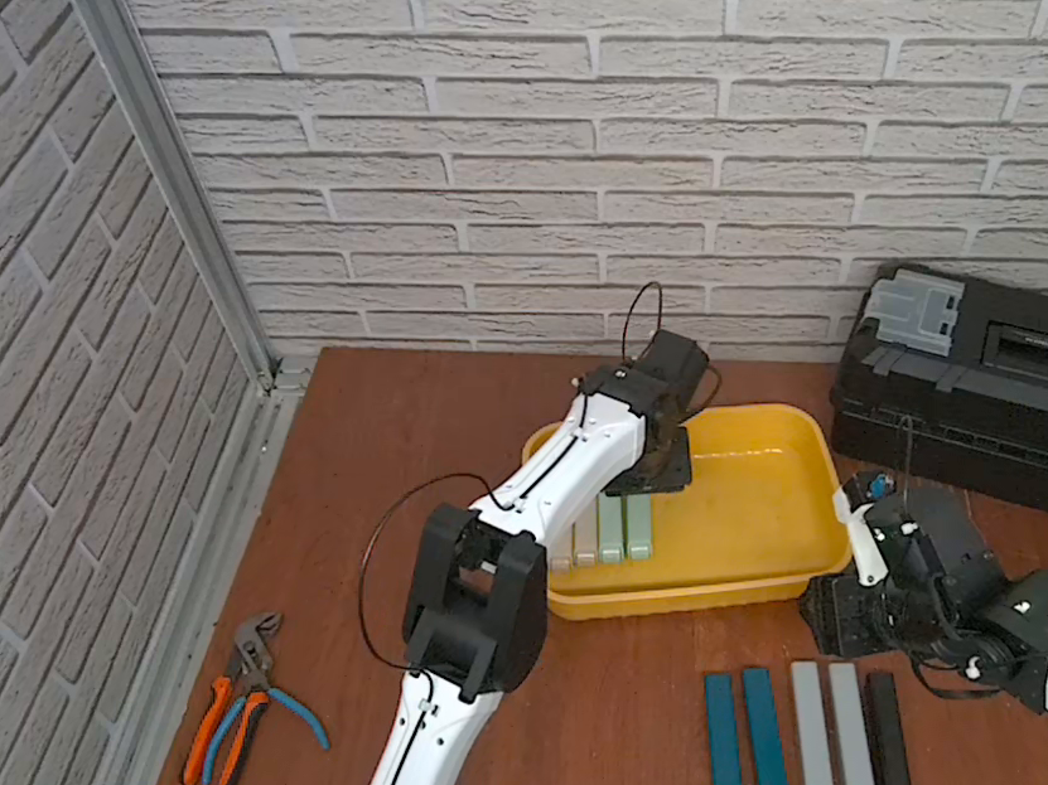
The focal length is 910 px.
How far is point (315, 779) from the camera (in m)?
0.88
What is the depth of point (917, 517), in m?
0.62
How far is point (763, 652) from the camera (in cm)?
96.9
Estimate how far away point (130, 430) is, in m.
0.96
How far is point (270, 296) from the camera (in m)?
1.18
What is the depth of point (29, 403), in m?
0.80
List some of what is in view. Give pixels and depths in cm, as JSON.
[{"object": "orange handled pliers", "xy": [251, 720], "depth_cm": 90.7}, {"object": "teal handled pliers", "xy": [249, 683], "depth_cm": 92.7}]
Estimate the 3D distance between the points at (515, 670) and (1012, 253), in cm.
82.8
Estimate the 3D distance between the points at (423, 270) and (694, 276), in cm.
34.4
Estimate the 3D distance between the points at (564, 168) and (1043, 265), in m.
0.61
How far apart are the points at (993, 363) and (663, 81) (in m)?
0.47
